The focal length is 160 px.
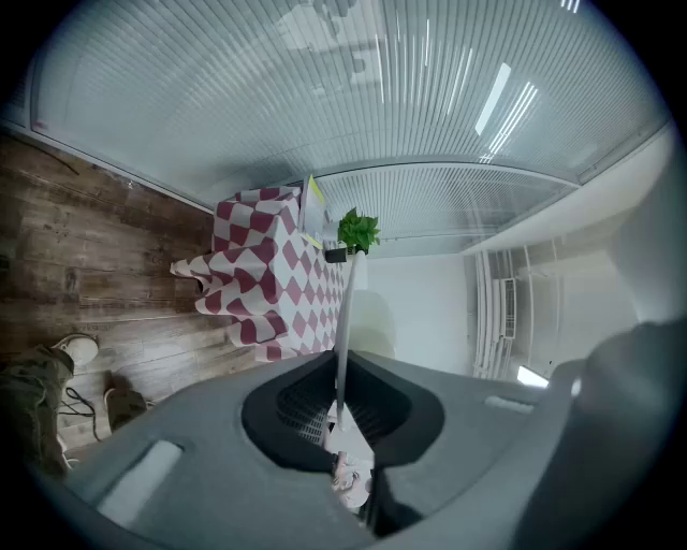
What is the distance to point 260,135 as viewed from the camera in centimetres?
43.2

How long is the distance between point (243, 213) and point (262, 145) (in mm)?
291

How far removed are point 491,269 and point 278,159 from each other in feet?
10.991

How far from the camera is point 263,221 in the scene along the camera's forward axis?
17.37 inches

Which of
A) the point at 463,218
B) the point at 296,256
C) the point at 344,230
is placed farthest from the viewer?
the point at 463,218

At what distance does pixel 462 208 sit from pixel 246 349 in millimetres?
1914

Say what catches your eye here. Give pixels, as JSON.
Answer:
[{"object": "plate", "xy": [345, 321]}]

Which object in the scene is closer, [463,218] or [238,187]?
[238,187]

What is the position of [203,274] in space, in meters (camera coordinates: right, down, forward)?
(-0.481, -0.002, 0.465)

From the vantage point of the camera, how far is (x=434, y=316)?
102.91 inches

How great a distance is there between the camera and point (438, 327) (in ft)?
8.494

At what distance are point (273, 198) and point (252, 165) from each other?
24.6 centimetres

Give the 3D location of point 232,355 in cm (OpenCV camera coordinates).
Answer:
(-75.4, 55.4, 93.1)

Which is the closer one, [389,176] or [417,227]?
[389,176]

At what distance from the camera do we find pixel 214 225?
50.5 centimetres

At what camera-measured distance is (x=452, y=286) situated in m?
2.546

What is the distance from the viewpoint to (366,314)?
0.391 feet

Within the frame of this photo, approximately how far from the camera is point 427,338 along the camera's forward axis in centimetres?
263.1
